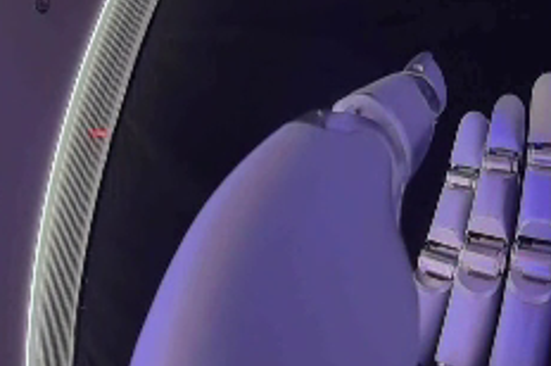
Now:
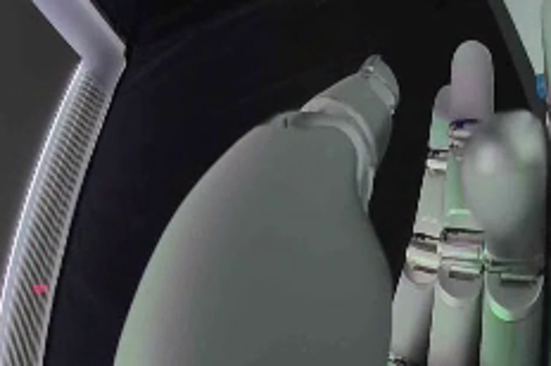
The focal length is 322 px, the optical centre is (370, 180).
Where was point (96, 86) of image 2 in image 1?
out of view
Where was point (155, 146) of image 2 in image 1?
[223, 1]
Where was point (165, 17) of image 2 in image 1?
out of view
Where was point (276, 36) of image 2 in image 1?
out of view
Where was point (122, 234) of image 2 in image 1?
[183, 85]
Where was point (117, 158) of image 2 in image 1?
[182, 10]
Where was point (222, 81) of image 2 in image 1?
out of view
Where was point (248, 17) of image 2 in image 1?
out of view
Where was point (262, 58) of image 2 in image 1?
out of view
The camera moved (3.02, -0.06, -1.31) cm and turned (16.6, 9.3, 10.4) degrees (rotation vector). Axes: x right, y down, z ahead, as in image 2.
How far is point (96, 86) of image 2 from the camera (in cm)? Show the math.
In image 1: out of view, so can't triangulate
Estimated depth ≈ 123.9 cm
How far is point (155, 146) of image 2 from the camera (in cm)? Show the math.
In image 1: (223, 1)
Lens distortion: too large to triangulate
Estimated depth ≈ 100.8 cm
